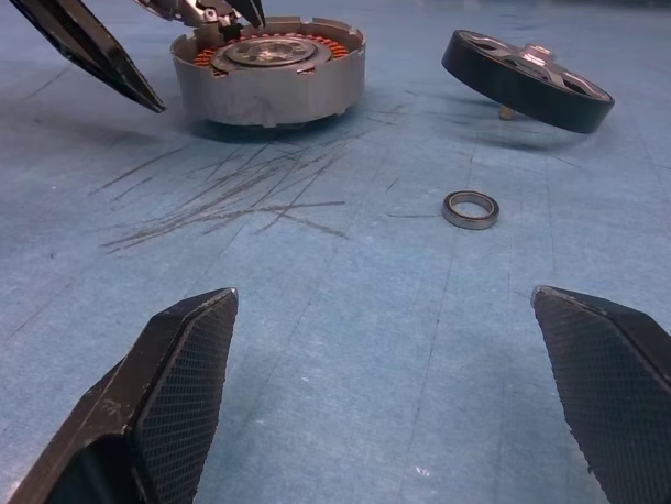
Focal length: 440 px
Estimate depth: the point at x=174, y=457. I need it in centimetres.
Looks like 6.8 cm.

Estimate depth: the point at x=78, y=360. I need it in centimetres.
I'd say 11.5 cm.

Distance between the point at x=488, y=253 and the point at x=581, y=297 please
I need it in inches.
It's about 2.5 in.

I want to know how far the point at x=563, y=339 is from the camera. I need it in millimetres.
The camera is 89 mm from the point at x=563, y=339.

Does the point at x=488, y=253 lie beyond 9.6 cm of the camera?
yes

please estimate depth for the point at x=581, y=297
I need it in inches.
Around 3.4 in.

